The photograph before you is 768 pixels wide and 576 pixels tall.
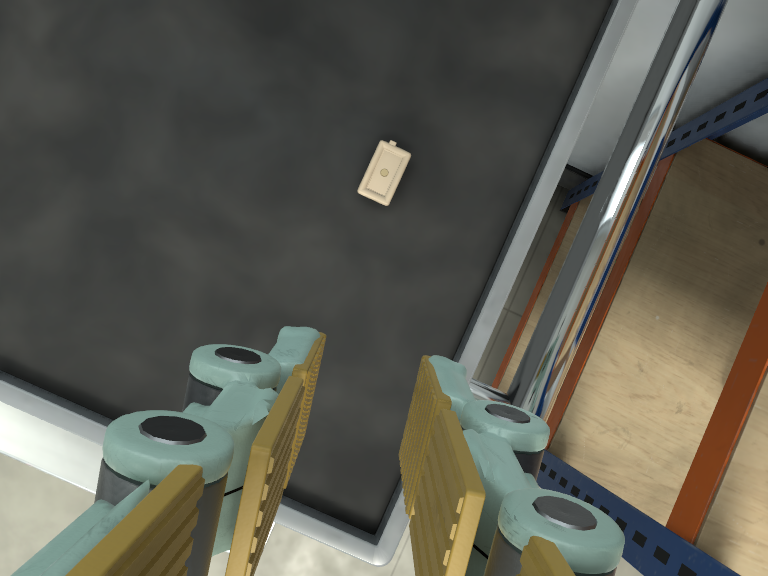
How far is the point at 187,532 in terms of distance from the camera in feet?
0.365

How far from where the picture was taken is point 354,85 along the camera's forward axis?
32.3 cm

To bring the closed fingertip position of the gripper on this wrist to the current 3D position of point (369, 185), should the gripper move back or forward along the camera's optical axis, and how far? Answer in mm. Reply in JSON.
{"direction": "forward", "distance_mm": 120}

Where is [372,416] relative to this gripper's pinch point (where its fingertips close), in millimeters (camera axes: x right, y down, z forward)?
(1, 20, 121)

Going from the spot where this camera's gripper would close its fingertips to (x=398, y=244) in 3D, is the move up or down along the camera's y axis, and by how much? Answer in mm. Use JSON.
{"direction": "up", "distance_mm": 55}

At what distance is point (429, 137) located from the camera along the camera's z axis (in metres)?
0.324

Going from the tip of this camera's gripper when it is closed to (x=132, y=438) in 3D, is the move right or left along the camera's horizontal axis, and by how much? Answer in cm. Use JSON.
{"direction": "left", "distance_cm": 3.3}

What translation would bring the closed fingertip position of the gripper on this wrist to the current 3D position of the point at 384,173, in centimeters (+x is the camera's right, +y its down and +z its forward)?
(0.6, -8.5, 12.0)

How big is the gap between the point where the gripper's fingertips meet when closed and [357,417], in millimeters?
122

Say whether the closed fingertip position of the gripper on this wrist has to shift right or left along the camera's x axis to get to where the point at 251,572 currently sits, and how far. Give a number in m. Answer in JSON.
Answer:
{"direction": "left", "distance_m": 0.019}

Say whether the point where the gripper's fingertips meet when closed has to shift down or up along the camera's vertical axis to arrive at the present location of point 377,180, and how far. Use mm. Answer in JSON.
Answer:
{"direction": "up", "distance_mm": 82}

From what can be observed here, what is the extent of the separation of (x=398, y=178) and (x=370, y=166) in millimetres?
13

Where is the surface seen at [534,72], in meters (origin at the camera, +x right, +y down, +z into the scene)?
(0.067, -0.096, 0.328)

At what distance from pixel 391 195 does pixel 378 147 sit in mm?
22

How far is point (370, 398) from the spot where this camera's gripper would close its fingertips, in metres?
0.122

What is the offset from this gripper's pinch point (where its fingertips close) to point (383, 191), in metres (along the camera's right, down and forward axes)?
(0.006, -0.077, 0.120)

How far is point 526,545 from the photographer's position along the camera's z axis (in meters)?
0.116

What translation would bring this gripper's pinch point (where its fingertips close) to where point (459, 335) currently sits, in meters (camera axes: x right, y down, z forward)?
(0.039, -0.015, 0.125)

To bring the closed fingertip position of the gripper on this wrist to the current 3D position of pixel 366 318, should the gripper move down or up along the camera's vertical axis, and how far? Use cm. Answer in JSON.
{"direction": "up", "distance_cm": 2.2}

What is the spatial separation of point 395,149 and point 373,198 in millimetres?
23
